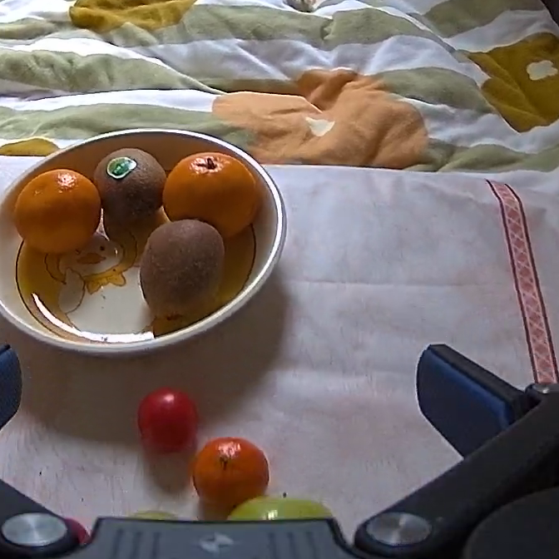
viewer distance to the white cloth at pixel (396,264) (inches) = 15.7
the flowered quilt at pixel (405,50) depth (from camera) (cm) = 86.9
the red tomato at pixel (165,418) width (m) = 0.031
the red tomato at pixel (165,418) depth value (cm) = 30.4
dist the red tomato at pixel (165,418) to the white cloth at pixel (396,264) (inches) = 7.4
